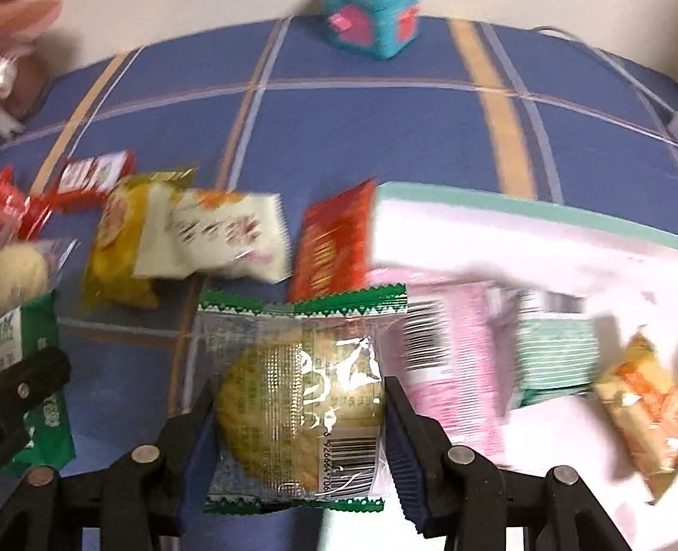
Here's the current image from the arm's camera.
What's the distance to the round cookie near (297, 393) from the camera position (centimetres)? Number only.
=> 9.9
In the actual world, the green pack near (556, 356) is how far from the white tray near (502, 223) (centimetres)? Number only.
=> 9.3
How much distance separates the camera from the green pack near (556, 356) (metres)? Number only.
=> 0.160
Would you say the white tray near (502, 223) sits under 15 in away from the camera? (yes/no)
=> Yes.
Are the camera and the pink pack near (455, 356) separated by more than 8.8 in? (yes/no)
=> No.
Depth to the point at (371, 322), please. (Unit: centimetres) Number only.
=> 11.2
